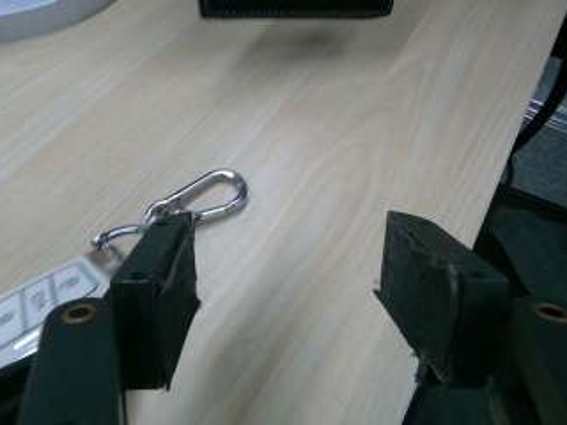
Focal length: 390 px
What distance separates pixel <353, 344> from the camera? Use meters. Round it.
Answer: about 0.14 m
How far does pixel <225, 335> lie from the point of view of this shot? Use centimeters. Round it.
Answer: about 14 cm
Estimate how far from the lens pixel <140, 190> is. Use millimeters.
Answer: about 166 mm
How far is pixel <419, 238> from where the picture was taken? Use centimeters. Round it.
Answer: about 9 cm
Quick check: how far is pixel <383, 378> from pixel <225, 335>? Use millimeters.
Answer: about 57 mm
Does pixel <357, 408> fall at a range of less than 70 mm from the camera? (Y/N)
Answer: N
